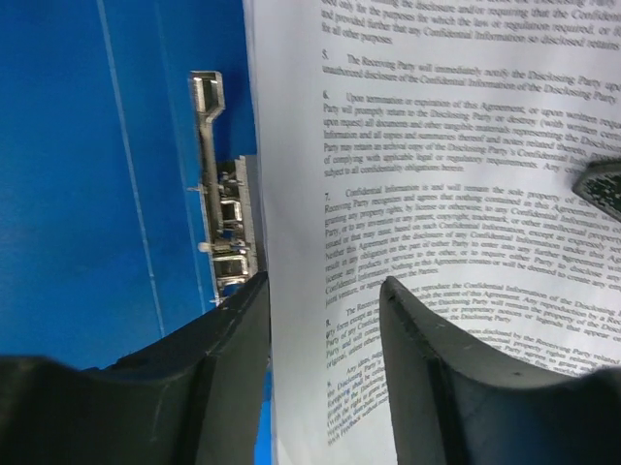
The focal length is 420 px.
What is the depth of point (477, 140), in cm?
17.0
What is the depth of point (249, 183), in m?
0.162
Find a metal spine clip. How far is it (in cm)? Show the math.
Location: (229, 246)
Endpoints: (201, 188), (248, 182)
Size in the image = √((248 - 201)² + (188 - 182)²) = 47 px
Real size ≈ 1.8 cm
Distance = focal length · real size / size in the image = 420 · 1.8 / 47 = 16.1 cm
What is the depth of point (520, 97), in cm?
15.9
